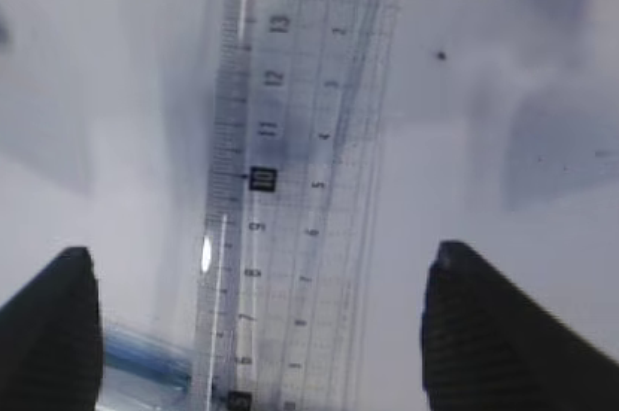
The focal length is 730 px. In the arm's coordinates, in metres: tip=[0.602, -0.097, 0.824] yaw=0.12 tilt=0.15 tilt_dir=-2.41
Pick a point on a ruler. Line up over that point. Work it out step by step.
Ruler: at (299, 142)
Going straight down, the gripper lands at: (270, 179)
Offset right in the image ~ 0.006 m
Offset up in the image ~ 0.008 m
Image right, in the arm's axes = (cos(yaw), sin(yaw)) = (cos(0.12), sin(0.12)) = (0.993, 0.120)
Image up, in the arm's axes = (-sin(yaw), cos(yaw)) = (-0.120, 0.993)
Move = offset right * image right + offset up * image up = 0.006 * (0.993, 0.120) + 0.008 * (-0.120, 0.993) = (0.005, 0.009) m
Goal = tip + move = (0.602, -0.097) + (0.005, 0.009) = (0.607, -0.088) m
Distance to move = sqrt(0.005**2 + 0.009**2) = 0.010 m
Already lined up (within 0.02 m)? 0.010 < 0.02, so yes
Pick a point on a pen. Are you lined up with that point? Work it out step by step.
Pen: at (143, 386)
Going straight down, the gripper lands at: (270, 179)
Offset right in the image ~ -0.025 m
Offset up in the image ~ -0.048 m
Image right, in the arm's axes = (cos(yaw), sin(yaw)) = (cos(0.12), sin(0.12)) = (0.993, 0.120)
Image up, in the arm's axes = (-sin(yaw), cos(yaw)) = (-0.120, 0.993)
Move = offset right * image right + offset up * image up = -0.025 * (0.993, 0.120) + (-0.048) * (-0.120, 0.993) = (-0.019, -0.051) m
Goal = tip + move = (0.602, -0.097) + (-0.019, -0.051) = (0.583, -0.148) m
Distance to move = sqrt((-0.019)**2 + (-0.051)**2) = 0.054 m
Lined up (within 0.02 m)? 0.054 >= 0.02, so no
